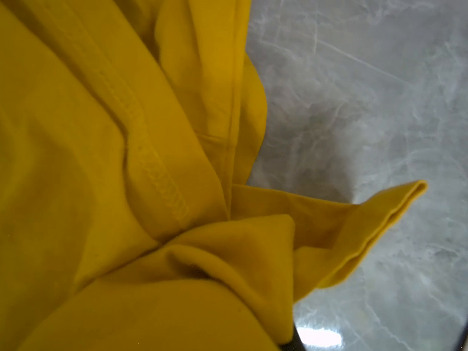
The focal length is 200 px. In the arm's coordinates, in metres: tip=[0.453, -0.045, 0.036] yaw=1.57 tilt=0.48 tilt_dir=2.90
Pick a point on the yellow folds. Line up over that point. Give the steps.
Yellow folds: pixel (93, 157)
Spot straight below the gripper: (249, 273)
Error right in the picture ≈ -0.065 m
Error up in the picture ≈ 0.059 m
Picture right, in the arm's axes = (cos(yaw), sin(yaw)) = (cos(1.57), sin(1.57)) = (0.001, 1.000)
Picture up, in the arm's axes = (-sin(yaw), cos(yaw)) = (-1.000, 0.001)
Move = error right × picture right + error up × picture up = -0.065 × (0.001, 1.000) + 0.059 × (-1.000, 0.001) = (-0.059, -0.065) m
Goal = tip + move = (0.453, -0.045) + (-0.059, -0.065) = (0.394, -0.110) m
Distance to move = √((-0.059)² + (-0.065)²) = 0.088 m
Lined up before the move (within 0.02 m)? 0.088 ≥ 0.02, so no
